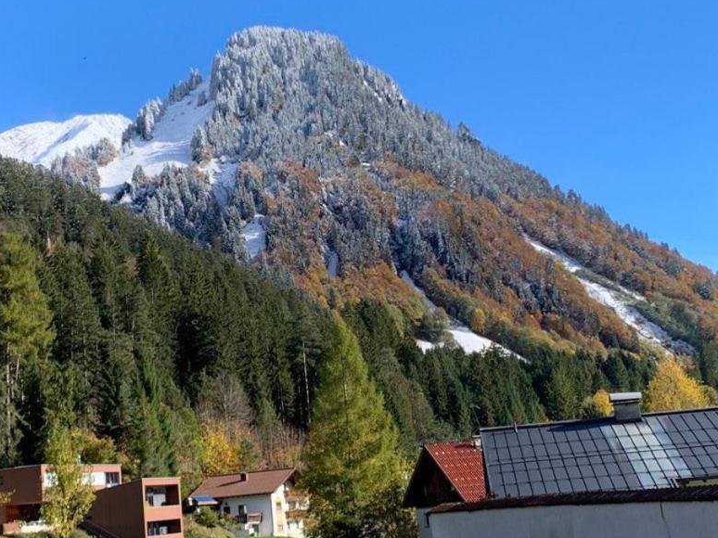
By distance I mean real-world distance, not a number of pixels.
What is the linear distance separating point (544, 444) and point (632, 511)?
13.0m

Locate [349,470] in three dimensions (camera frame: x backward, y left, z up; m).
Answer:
(-45.52, 0.53, -10.58)

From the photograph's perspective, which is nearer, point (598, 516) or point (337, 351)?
point (598, 516)

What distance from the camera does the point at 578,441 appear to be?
28400mm

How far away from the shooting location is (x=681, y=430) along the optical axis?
28.7 metres

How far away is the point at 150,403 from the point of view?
77446 millimetres

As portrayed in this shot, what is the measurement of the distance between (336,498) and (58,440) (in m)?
16.8

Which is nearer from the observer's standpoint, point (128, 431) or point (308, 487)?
point (308, 487)

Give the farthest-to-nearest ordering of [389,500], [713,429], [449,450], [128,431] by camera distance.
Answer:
[128,431] > [389,500] > [449,450] > [713,429]

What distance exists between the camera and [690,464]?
27.2 m

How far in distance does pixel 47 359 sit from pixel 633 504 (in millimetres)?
70115

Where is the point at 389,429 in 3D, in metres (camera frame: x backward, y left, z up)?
(-49.12, -1.67, -9.08)

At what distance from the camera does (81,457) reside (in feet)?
211

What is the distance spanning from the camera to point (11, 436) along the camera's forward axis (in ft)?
227

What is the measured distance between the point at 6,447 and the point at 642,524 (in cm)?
6334

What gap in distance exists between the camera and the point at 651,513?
14.7m

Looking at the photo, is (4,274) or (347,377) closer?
(347,377)

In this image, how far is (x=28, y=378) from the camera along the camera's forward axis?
236ft

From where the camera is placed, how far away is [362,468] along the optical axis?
4563cm

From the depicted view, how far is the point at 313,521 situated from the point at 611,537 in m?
36.7

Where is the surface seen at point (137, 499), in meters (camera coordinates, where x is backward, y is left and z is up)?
(-58.39, 15.09, -15.73)

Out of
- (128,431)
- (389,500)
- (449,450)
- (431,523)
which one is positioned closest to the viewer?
(431,523)

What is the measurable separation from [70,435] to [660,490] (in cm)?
4643
